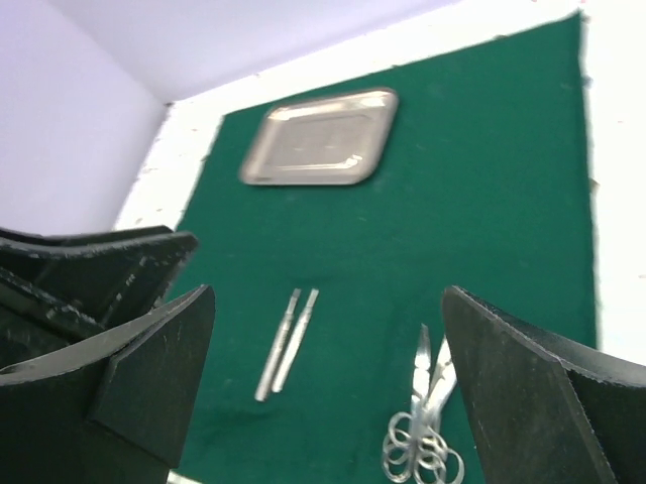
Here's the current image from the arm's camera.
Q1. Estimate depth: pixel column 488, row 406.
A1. 4.2 in from the camera.

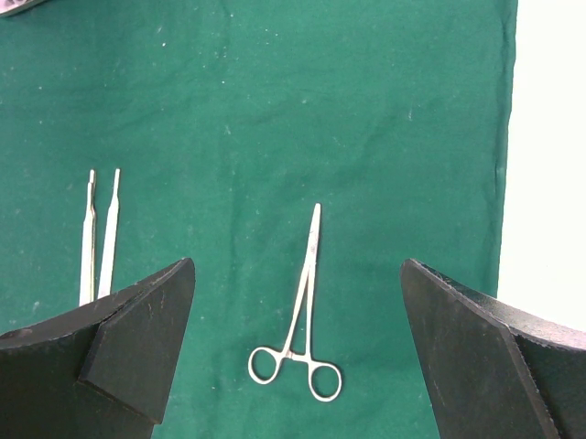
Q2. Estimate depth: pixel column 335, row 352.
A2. 10.1 in from the camera.

